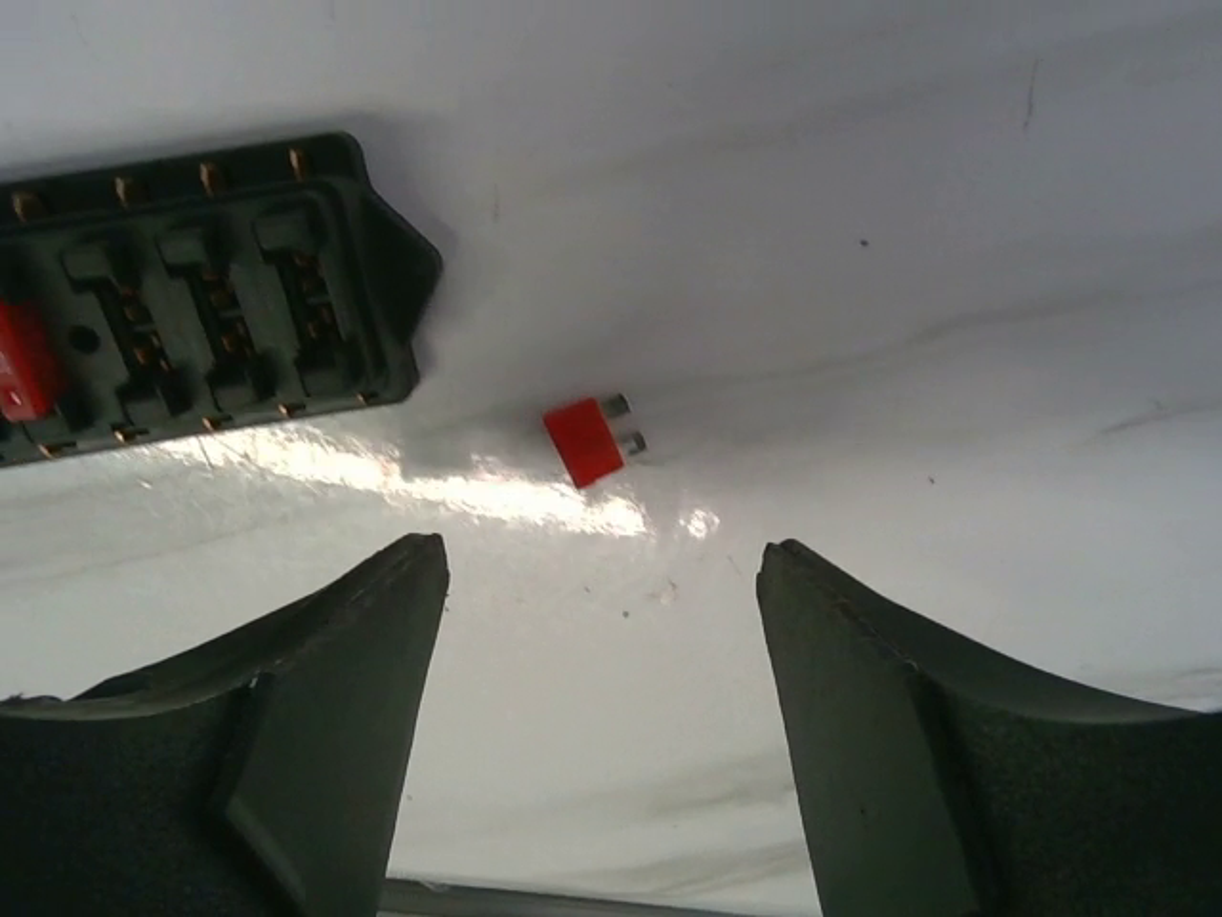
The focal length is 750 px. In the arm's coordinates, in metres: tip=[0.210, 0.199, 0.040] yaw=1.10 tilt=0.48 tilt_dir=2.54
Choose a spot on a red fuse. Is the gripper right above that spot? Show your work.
Red fuse: at (31, 373)
Going straight down, the gripper lands at: (584, 495)
Error right in the picture ≈ -0.090 m
Error up in the picture ≈ 0.042 m
Picture right, in the arm's axes = (cos(yaw), sin(yaw)) = (cos(1.10), sin(1.10)) = (0.454, 0.891)
Picture up, in the arm's axes = (-sin(yaw), cos(yaw)) = (-0.891, 0.454)
Move = error right · picture right + error up · picture up = -0.090 · (0.454, 0.891) + 0.042 · (-0.891, 0.454) = (-0.078, -0.061) m
Target = tip + move = (0.210, 0.199) + (-0.078, -0.061) = (0.132, 0.138) m
Distance to move = √((-0.078)² + (-0.061)²) = 0.099 m
Lined up (within 0.02 m)? 0.099 ≥ 0.02, so no
